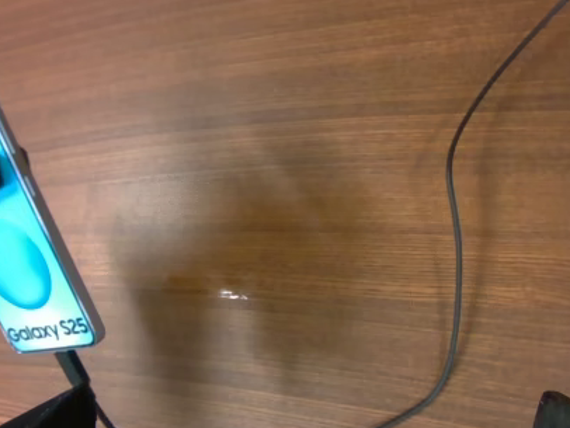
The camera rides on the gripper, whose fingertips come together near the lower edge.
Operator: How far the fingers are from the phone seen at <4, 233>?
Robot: 20.4 cm
